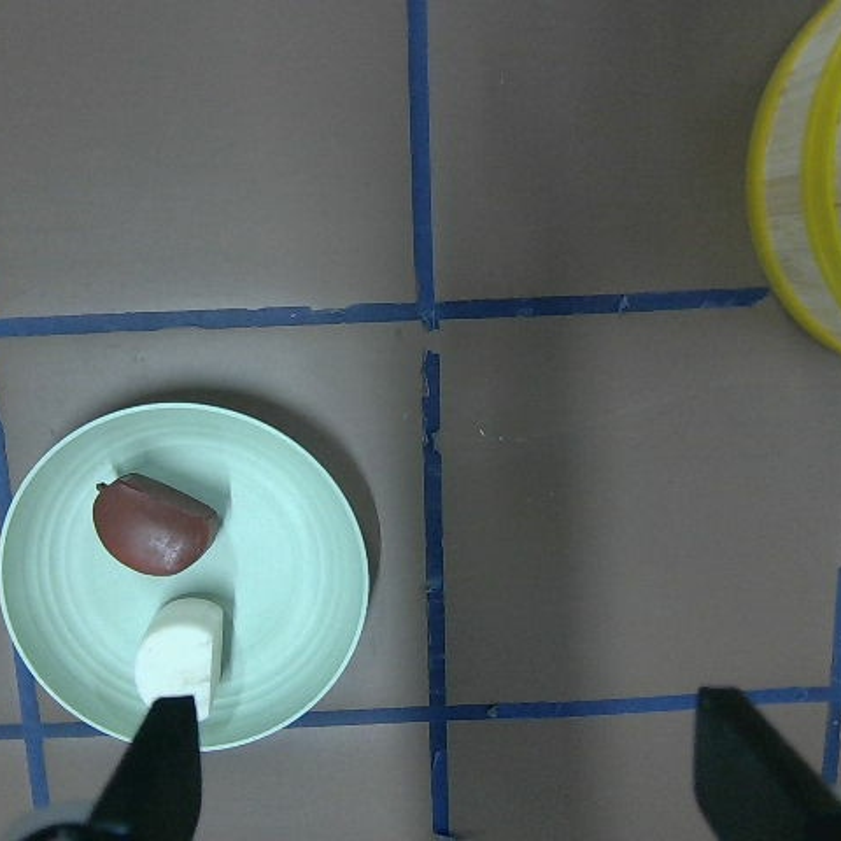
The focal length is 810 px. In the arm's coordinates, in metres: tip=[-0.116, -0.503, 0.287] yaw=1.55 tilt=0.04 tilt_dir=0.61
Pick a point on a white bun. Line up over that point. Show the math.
White bun: pixel (181, 652)
Going straight down, the gripper lands at: (390, 447)
Gap right in the image ≈ -0.115 m
Gap up in the image ≈ -0.101 m
Image right, in the arm's axes = (cos(yaw), sin(yaw)) = (cos(1.55), sin(1.55)) = (0.021, 1.000)
Image up, in the arm's axes = (-sin(yaw), cos(yaw)) = (-1.000, 0.021)
Move = gap right × image right + gap up × image up = -0.115 × (0.021, 1.000) + (-0.101) × (-1.000, 0.021) = (0.099, -0.117) m
Goal = tip + move = (-0.116, -0.503) + (0.099, -0.117) = (-0.017, -0.620) m
Distance to move = √(0.099² + (-0.117)²) = 0.153 m
Already lined up (within 0.02 m)? 0.153 ≥ 0.02, so no
